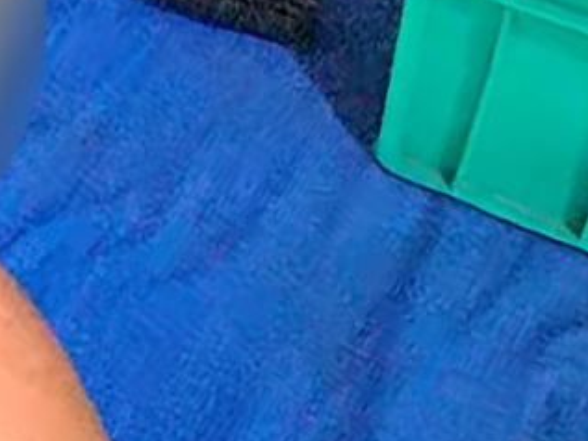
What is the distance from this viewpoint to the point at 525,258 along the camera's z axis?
1.748 ft

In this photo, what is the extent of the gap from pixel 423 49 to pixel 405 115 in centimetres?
4.1

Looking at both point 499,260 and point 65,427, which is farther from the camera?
point 499,260

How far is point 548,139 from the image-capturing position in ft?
1.68

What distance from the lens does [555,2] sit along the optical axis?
457 millimetres

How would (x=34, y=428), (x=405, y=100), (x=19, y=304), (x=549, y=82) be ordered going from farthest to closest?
(x=405, y=100)
(x=549, y=82)
(x=19, y=304)
(x=34, y=428)

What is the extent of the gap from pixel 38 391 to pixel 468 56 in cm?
26.1

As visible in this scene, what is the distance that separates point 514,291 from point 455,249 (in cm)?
3.7

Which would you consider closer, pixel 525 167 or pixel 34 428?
pixel 34 428

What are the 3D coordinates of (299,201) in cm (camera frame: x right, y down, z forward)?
(0.3, -1.0, 57.7)

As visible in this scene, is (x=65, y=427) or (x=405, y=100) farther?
(x=405, y=100)

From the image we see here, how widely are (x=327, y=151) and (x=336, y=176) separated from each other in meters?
0.02

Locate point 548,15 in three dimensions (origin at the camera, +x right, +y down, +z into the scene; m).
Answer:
(0.110, -0.088, 0.464)

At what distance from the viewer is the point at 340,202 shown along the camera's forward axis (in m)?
0.56

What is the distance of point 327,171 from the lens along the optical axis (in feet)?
1.89

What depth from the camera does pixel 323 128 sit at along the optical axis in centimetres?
59.6

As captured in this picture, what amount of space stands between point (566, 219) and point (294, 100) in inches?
6.84

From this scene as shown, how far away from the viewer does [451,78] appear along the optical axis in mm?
517

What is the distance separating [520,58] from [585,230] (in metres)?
0.10

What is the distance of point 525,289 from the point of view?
52.4 centimetres

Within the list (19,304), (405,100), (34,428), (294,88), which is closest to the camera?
(34,428)

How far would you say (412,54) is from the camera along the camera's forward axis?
0.52 m

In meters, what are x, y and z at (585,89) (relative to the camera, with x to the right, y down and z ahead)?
(0.131, -0.059, 0.482)
